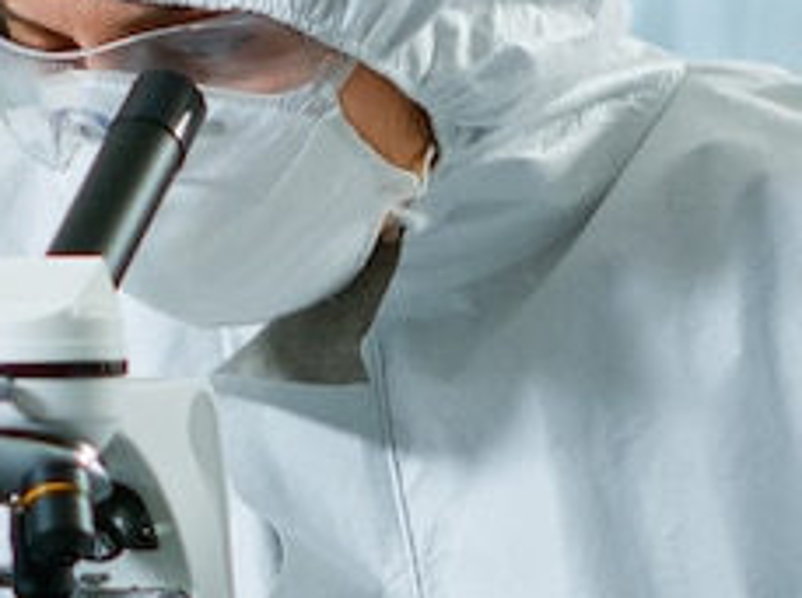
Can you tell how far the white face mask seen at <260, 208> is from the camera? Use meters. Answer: 2.007 meters
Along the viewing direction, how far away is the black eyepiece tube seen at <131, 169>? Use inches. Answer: 74.4 inches
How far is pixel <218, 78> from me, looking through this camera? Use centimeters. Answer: 200.2 centimeters
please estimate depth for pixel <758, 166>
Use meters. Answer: 2.129 meters
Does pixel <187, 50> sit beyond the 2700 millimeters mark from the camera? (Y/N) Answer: N
